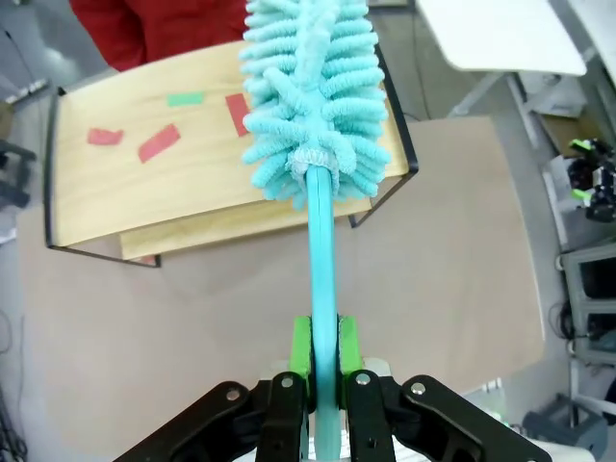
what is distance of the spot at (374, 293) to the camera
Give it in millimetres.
Approximately 672 millimetres.

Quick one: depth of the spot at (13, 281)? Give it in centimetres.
Approximately 144.8 centimetres.

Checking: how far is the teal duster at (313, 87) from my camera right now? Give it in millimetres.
Approximately 125 millimetres.

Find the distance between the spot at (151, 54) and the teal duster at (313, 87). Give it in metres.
Approximately 0.631 metres.

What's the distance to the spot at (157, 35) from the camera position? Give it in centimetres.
Approximately 51.3 centimetres.

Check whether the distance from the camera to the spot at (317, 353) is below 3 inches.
No.

